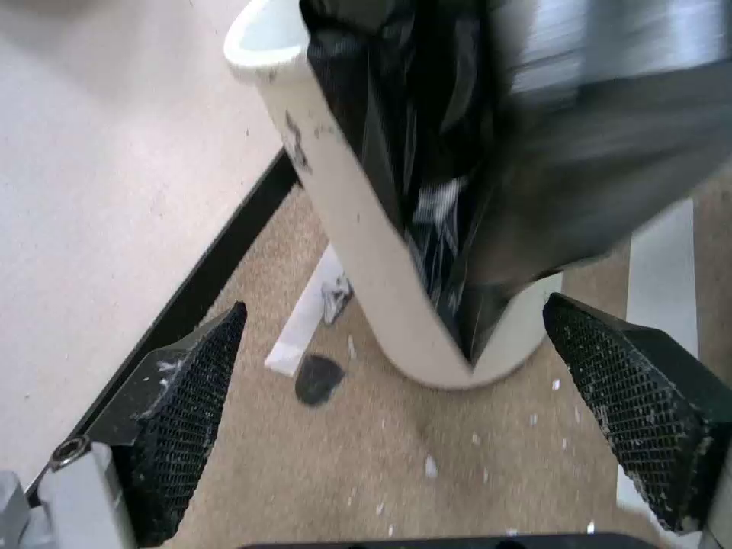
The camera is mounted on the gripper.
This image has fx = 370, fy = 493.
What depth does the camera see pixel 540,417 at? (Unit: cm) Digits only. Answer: 31
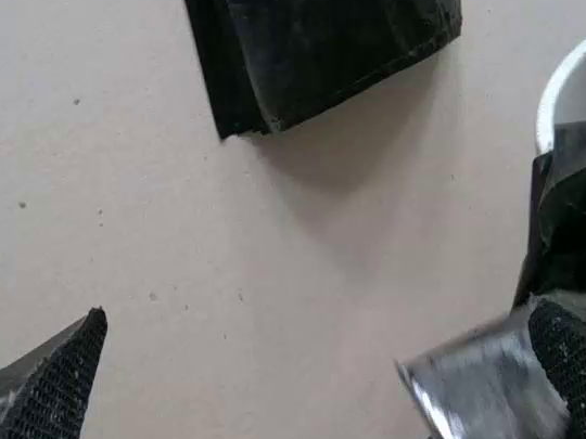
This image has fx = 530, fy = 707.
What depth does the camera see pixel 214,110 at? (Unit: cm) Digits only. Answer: 48
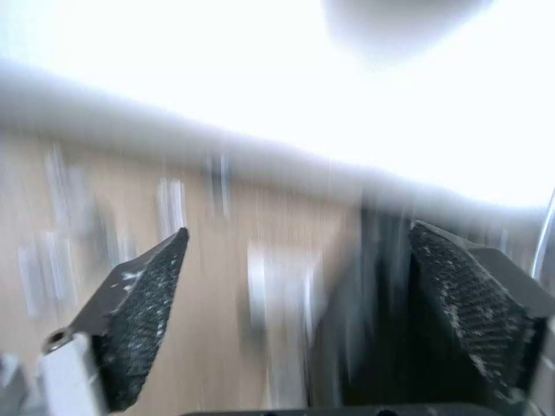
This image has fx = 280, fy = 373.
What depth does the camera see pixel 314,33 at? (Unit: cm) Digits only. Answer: 29
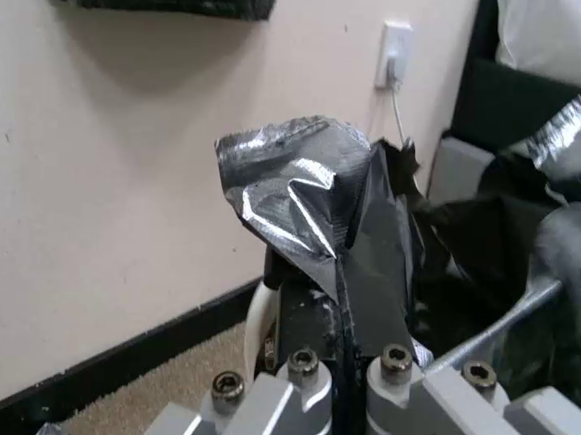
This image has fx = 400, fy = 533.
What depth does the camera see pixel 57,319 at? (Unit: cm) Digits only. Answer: 49
